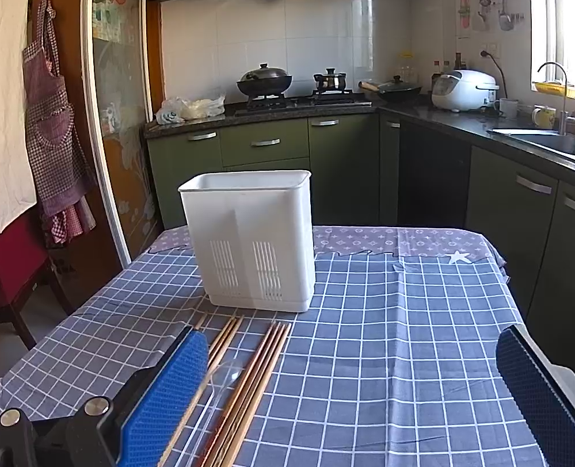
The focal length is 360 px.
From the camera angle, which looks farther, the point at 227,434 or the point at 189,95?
the point at 189,95

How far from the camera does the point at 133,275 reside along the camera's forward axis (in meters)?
0.549

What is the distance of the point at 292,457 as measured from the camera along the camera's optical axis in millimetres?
246

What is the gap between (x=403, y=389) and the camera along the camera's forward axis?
293 mm

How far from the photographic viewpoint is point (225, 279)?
1.390 feet

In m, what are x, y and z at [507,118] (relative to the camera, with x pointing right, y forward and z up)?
(0.988, 1.338, 0.539)

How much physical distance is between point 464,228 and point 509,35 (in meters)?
1.095

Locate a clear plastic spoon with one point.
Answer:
(201, 431)

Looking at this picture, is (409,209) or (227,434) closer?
(227,434)

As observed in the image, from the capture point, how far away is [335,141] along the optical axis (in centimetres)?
189.1

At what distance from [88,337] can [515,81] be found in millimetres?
1886

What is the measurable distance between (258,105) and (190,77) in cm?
56.7

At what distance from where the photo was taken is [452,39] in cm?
173.2

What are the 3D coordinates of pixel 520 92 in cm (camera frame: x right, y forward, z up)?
(110.1, 135.3, 70.1)

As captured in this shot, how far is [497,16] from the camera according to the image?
4.404 feet

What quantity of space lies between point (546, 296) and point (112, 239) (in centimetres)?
156.1

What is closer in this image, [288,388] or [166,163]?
[288,388]

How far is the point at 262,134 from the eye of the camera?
1833 mm

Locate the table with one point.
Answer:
[408,373]
